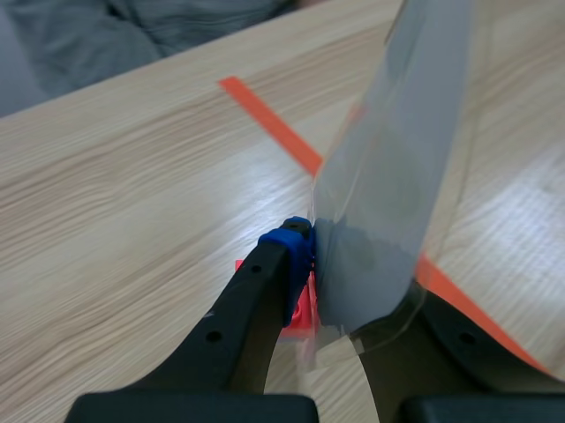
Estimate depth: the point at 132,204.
25.4 centimetres

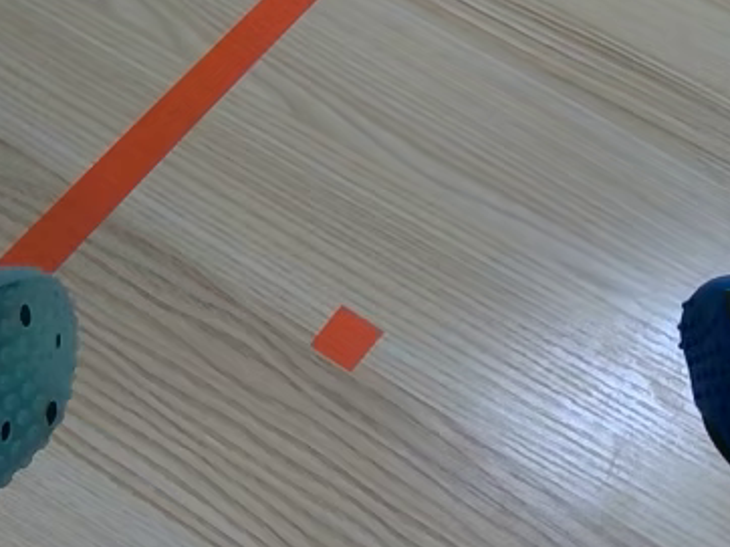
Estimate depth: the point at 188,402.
29.1 centimetres

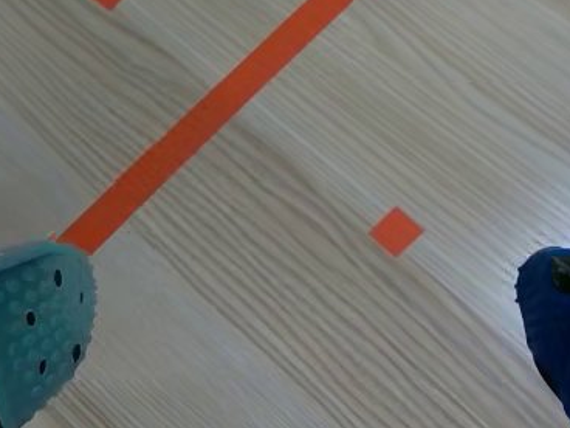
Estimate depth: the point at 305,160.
31.7 centimetres

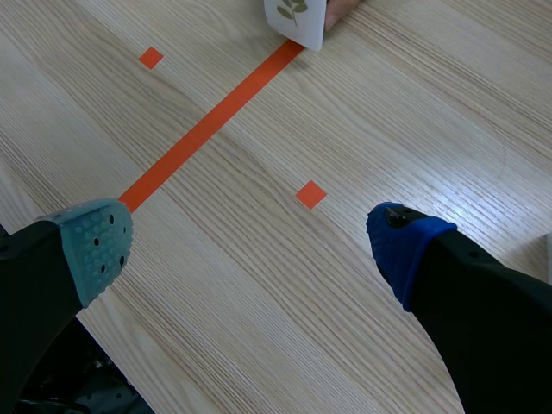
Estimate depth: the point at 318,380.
25.9 centimetres

